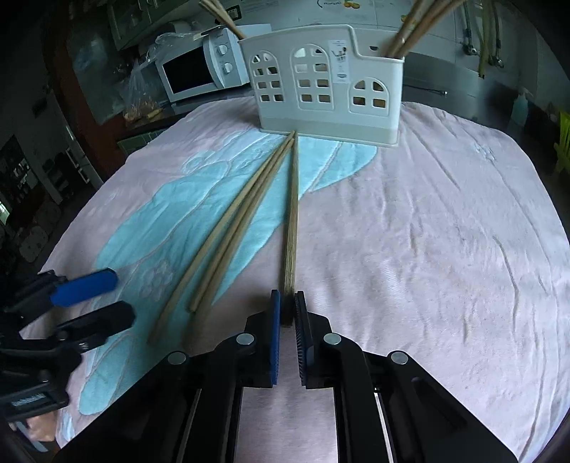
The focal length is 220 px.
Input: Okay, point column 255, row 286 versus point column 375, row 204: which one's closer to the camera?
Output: point column 255, row 286
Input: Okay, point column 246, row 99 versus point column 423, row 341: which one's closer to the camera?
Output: point column 423, row 341
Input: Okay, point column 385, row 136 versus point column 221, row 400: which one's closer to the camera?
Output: point column 221, row 400
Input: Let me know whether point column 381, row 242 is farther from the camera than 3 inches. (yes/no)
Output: yes
